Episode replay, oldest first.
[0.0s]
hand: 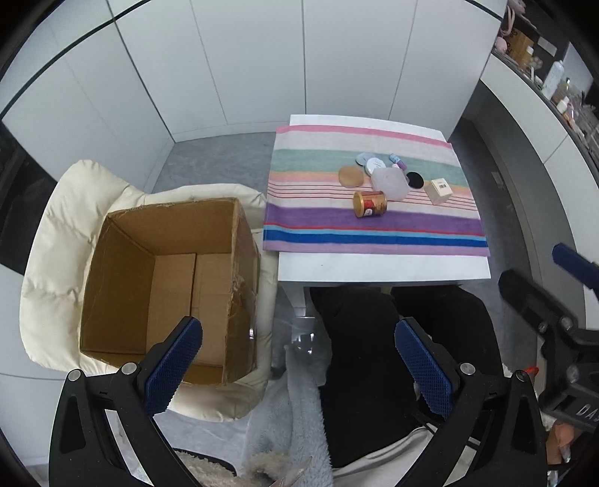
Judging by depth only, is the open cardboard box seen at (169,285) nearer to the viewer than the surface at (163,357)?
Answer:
no
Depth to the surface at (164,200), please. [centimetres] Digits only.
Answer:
47.8
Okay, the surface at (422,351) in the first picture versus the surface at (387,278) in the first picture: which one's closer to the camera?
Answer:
surface at (422,351) in the first picture
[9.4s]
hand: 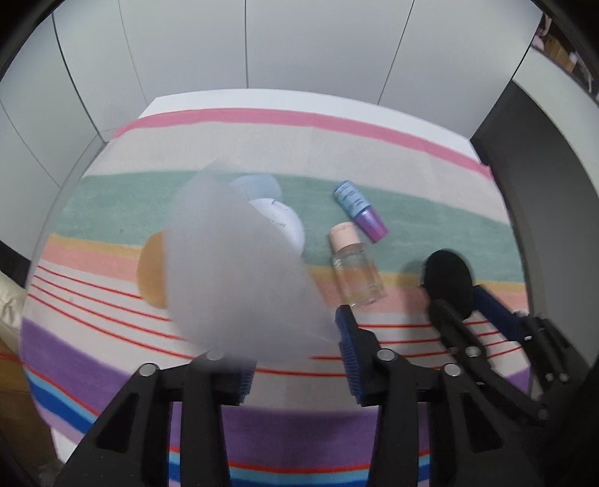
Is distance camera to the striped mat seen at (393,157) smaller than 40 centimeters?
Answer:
yes
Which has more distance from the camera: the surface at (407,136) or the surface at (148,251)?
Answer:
surface at (407,136)
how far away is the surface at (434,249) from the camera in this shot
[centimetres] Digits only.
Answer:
19.4
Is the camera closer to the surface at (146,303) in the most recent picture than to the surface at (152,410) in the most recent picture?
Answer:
no
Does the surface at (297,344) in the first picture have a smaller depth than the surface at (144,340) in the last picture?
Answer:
no
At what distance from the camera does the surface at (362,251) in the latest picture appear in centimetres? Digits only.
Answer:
18.1
